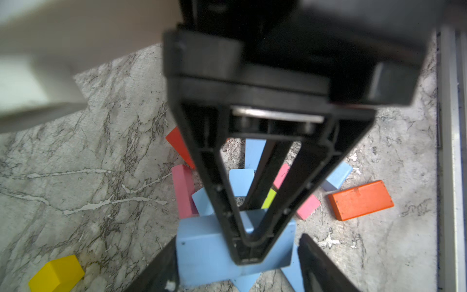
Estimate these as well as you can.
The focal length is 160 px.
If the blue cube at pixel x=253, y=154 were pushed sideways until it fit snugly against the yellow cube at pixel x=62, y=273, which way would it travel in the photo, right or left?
left
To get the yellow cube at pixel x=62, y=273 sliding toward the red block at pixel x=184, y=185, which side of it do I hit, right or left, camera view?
left
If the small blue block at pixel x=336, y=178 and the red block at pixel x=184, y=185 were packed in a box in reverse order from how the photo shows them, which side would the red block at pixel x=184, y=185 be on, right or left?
right
